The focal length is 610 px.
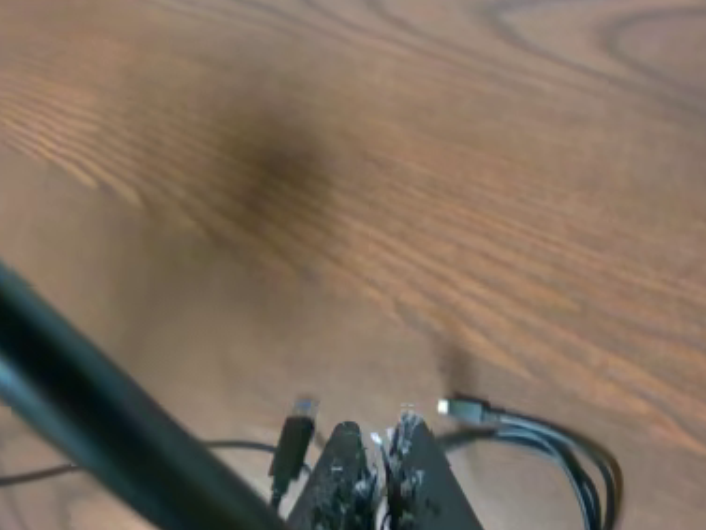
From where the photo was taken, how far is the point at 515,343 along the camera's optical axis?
0.37m

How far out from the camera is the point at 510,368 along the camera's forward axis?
366mm

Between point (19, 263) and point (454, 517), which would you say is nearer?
point (454, 517)

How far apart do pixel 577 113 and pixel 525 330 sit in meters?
0.15

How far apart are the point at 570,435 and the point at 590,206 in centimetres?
14.2

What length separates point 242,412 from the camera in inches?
16.42

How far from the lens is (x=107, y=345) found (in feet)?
1.57

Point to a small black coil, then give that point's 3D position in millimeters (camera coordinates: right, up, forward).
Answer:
(581,491), at (125, -124, 329)

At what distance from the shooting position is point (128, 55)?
59.2cm

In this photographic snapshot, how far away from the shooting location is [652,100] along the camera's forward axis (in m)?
0.39

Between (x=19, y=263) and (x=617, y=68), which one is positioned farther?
(x=19, y=263)

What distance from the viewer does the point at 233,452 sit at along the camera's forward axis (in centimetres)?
41.0

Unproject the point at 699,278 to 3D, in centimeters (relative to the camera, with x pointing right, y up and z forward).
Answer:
(20.0, -0.8, 34.6)

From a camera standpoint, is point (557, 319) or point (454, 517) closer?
point (454, 517)

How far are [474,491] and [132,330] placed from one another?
0.928 ft

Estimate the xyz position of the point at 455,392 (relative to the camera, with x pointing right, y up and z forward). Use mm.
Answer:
(63, -78, 372)

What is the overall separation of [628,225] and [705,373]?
9.7 centimetres

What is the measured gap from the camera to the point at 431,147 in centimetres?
43.8
